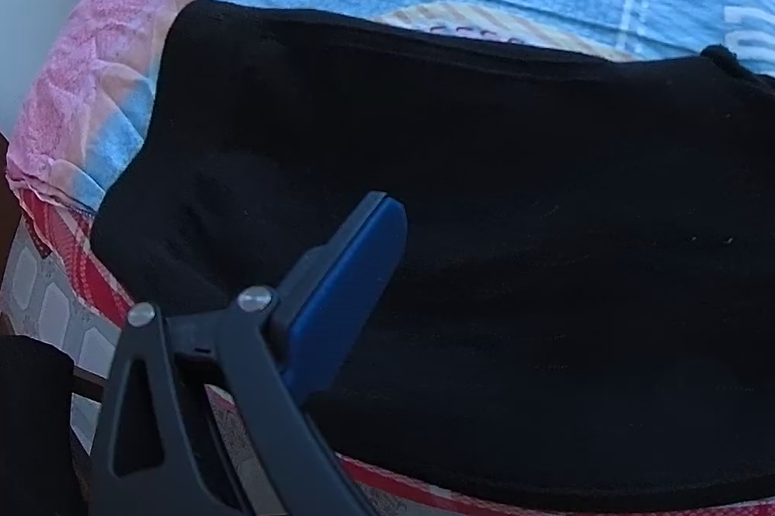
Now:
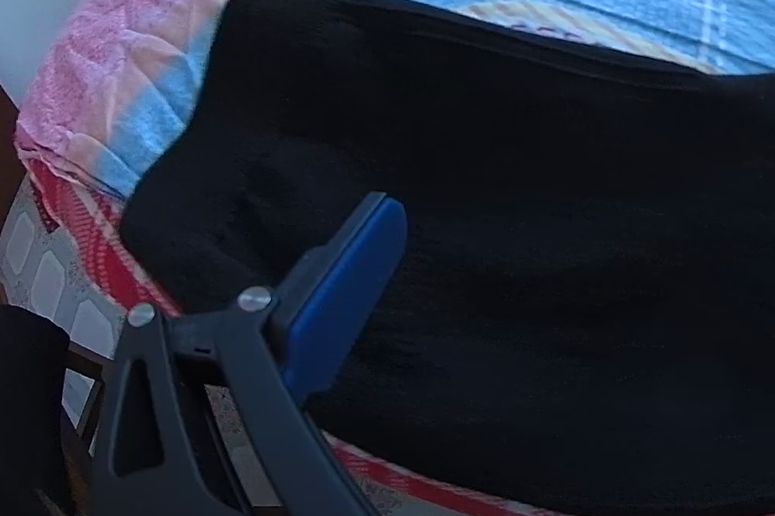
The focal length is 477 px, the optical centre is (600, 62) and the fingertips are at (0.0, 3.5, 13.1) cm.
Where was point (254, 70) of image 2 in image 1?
[194, 90]
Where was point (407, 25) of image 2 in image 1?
[326, 38]
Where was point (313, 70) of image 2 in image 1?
[243, 86]
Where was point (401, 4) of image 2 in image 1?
[323, 17]
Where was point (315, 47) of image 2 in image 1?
[244, 64]
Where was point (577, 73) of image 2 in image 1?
[478, 70]
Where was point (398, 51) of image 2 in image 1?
[316, 61]
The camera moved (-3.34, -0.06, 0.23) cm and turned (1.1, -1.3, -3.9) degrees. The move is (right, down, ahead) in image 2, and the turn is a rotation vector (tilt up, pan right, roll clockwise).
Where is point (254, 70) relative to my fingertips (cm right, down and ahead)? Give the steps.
Match in image 1: (194, 90)
Lens distortion: too large to triangulate
Depth ≈ 14.5 cm
Right of the camera ≈ -13.1 cm
Down from the camera ≈ 0.3 cm
From the fingertips = (right, down, depth) - fingertips = (-13.1, 0.3, 14.5) - (0.0, 3.5, 13.1) = (-13.1, -3.2, 1.4) cm
Would closing now pinch that exact spot? no
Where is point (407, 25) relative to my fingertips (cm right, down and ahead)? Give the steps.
Match in image 1: (326, 38)
Lens distortion: too large to triangulate
Depth ≈ 16.8 cm
Right of the camera ≈ -7.2 cm
Down from the camera ≈ -1.4 cm
From the fingertips = (right, down, depth) - fingertips = (-7.2, -1.4, 16.8) - (0.0, 3.5, 13.1) = (-7.2, -4.9, 3.7) cm
Would closing now pinch that exact spot? no
